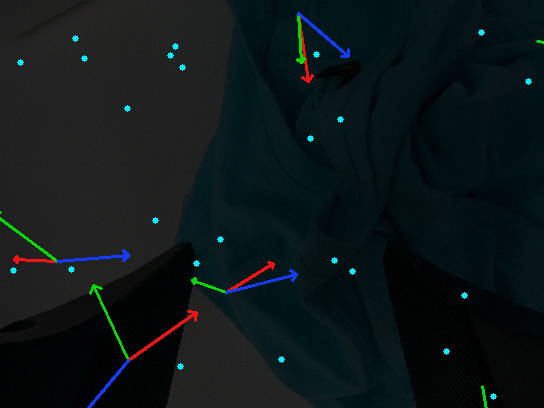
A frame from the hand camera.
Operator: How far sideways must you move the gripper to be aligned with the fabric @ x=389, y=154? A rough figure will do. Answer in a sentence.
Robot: To be in line with the fabric @ x=389, y=154, the fingertips should slide 40 millimeters right.
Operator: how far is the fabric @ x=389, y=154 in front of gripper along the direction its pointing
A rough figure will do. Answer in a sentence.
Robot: The along-axis distance from the fingertips to the fabric @ x=389, y=154 works out to 32 millimeters.
